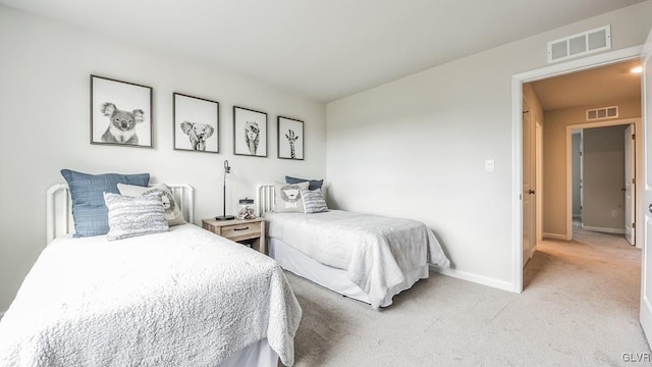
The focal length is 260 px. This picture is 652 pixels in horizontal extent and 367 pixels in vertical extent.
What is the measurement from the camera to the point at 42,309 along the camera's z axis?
0.91 metres

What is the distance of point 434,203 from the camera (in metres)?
3.11

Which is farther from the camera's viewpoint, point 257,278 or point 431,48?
point 431,48

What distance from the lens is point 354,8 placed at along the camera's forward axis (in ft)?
6.70

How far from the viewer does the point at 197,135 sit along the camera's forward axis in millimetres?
2975

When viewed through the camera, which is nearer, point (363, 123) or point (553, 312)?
point (553, 312)

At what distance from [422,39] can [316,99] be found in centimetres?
211

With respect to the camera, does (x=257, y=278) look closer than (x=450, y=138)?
Yes

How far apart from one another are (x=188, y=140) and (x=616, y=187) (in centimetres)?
771

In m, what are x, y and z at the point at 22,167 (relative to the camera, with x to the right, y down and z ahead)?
(-2.40, -0.12, 2.07)

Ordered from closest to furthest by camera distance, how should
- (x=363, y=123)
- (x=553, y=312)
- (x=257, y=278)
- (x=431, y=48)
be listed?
1. (x=257, y=278)
2. (x=553, y=312)
3. (x=431, y=48)
4. (x=363, y=123)

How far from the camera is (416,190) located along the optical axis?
10.8 feet

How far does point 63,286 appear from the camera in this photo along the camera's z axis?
1.09 m

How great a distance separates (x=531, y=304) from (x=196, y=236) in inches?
113

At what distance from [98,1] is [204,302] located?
7.79 feet

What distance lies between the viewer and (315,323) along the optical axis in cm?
200

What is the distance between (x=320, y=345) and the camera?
5.69ft

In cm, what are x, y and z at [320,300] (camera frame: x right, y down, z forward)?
(-5, 107, 239)

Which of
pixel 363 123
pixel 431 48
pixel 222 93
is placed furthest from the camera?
pixel 363 123

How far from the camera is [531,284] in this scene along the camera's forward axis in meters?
2.71

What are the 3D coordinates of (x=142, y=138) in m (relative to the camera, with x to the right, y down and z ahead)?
(-1.83, -0.45, 2.60)

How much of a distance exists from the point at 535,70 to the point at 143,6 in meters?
3.39

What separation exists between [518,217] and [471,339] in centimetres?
137
